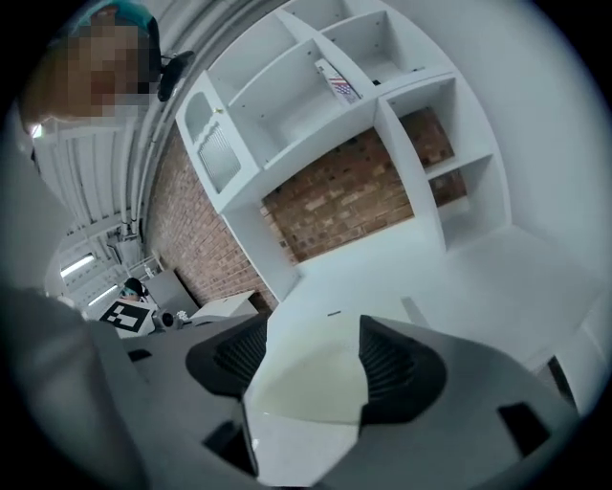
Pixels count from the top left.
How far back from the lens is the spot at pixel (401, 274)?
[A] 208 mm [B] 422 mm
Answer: [B]
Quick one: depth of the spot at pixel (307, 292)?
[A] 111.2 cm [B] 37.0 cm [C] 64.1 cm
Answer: [C]
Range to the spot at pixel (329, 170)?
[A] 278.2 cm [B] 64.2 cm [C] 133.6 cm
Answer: [B]
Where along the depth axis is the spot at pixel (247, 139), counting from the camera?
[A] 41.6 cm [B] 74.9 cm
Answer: [A]
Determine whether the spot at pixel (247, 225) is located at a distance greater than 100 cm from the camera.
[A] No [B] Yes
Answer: [A]
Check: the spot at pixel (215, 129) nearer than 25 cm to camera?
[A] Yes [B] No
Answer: [B]
